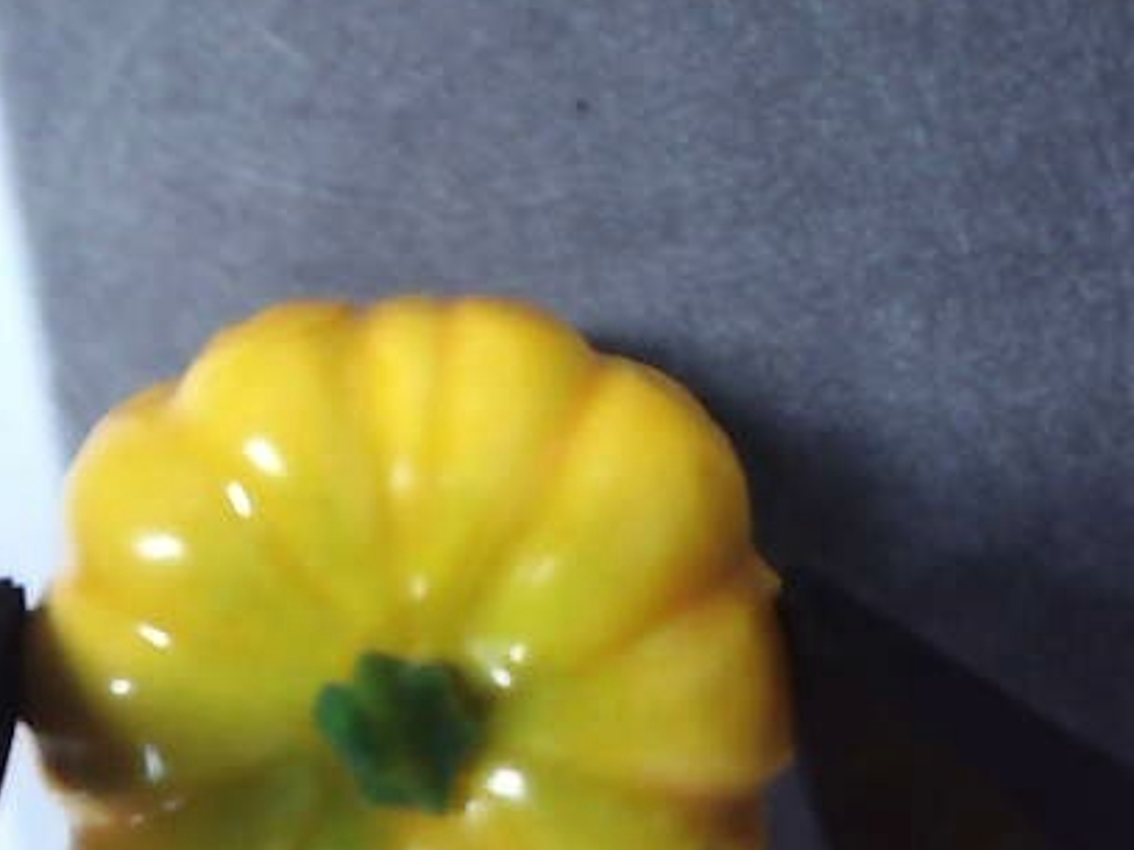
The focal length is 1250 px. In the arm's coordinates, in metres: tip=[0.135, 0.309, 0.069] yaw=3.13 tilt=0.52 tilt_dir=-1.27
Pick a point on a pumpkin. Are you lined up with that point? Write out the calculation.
Pumpkin: at (410, 614)
Spot straight below the gripper: (408, 618)
Offset right in the picture ≈ 0.003 m
Offset up in the picture ≈ 0.003 m
Picture right, in the arm's axes = (cos(yaw), sin(yaw)) = (cos(3.13), sin(3.13)) = (-1.000, 0.012)
Picture up, in the arm's axes = (-sin(yaw), cos(yaw)) = (-0.012, -1.000)
Move = offset right · picture right + offset up · picture up = 0.003 · (-1.000, 0.012) + 0.003 · (-0.012, -1.000) = (-0.003, -0.003) m
New position = tip + move = (0.135, 0.309) + (-0.003, -0.003) = (0.132, 0.306) m
Length of the move = √((-0.003)² + (-0.003)²) = 0.004 m
Lined up (within 0.02 m)? 0.004 < 0.02, so yes
